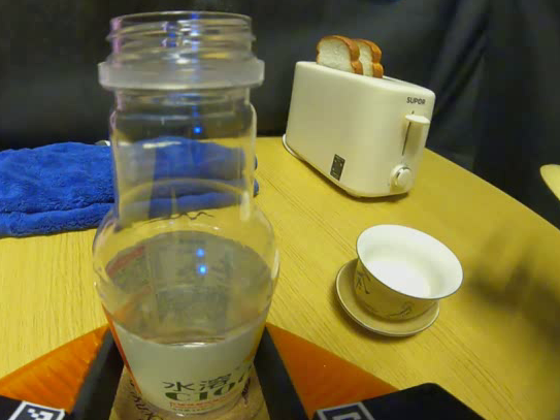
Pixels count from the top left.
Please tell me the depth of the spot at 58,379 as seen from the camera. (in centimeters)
Around 7.8 centimeters

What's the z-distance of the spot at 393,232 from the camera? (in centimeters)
Around 24.4 centimeters

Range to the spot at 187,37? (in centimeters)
Around 6.4 centimeters

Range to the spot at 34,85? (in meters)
Around 0.319 meters

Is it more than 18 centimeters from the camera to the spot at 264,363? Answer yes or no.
No

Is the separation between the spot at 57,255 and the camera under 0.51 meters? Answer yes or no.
Yes

